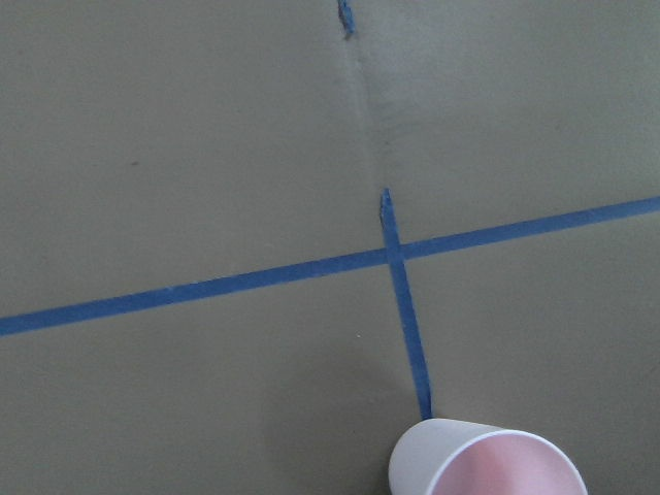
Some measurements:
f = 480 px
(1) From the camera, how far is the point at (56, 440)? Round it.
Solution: 10 inches.
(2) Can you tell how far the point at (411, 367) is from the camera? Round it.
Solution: 11 inches.
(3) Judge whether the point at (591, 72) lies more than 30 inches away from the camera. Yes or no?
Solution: No.
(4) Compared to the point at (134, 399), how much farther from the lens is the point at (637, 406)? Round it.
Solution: 2 inches.
